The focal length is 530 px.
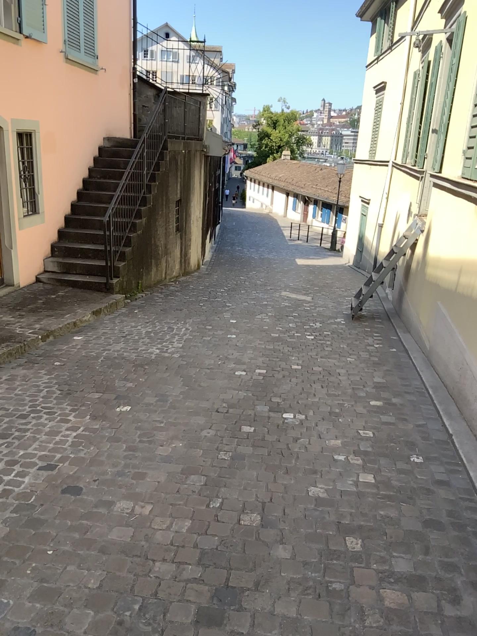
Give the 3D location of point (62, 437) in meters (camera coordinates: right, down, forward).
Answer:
(-1.08, 0.74, 3.22)

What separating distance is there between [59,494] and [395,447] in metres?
1.96

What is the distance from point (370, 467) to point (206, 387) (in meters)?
1.61

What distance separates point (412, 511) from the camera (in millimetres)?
2545

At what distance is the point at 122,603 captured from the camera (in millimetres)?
1894

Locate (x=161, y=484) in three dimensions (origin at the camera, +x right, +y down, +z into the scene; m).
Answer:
(-0.40, 0.86, 2.72)

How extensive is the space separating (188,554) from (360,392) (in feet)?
7.81

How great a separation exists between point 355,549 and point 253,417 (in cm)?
148

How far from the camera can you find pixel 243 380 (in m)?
4.42

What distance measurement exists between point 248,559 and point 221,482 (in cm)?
63

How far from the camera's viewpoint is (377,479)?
9.35 feet

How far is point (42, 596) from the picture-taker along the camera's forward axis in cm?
192

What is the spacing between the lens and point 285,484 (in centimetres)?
276

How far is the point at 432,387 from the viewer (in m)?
4.37

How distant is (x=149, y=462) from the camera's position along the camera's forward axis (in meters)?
2.95

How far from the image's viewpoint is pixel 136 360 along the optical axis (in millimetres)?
4855

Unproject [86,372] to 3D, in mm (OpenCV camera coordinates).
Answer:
(-1284, 476, 4457)

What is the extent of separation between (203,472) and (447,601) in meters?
1.34
